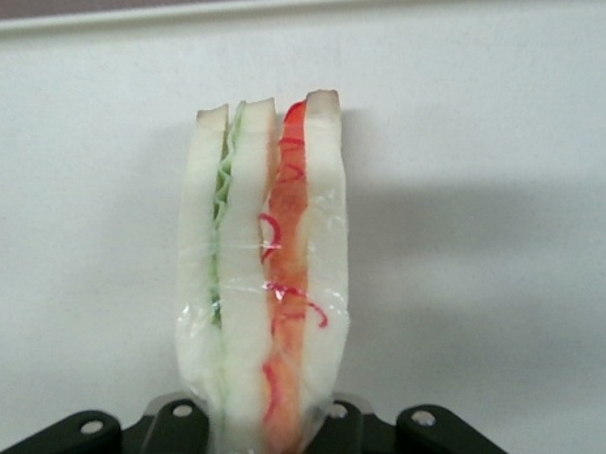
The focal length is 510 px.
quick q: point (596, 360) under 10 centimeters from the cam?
no

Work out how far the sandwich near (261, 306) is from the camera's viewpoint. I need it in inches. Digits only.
5.1

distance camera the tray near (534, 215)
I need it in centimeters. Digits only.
21.8

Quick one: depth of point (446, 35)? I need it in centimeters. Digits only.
20.4

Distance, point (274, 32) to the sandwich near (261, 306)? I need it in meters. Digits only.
0.125

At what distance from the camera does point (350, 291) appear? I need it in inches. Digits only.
8.9

